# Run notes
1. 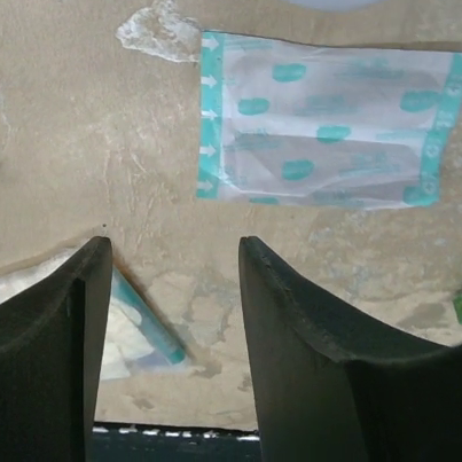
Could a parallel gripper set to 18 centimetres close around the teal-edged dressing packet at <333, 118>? Yes.
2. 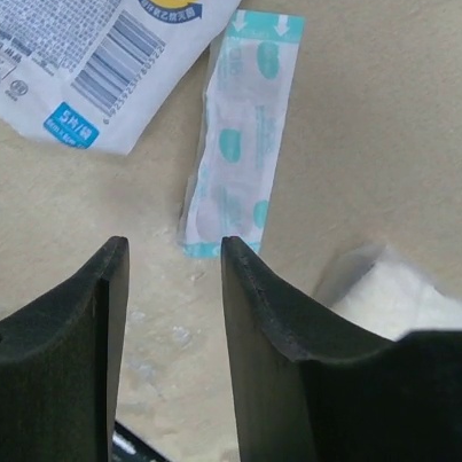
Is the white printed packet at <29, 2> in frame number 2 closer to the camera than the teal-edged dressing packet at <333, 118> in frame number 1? Yes.
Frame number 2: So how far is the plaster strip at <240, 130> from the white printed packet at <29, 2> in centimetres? 7.7 centimetres.
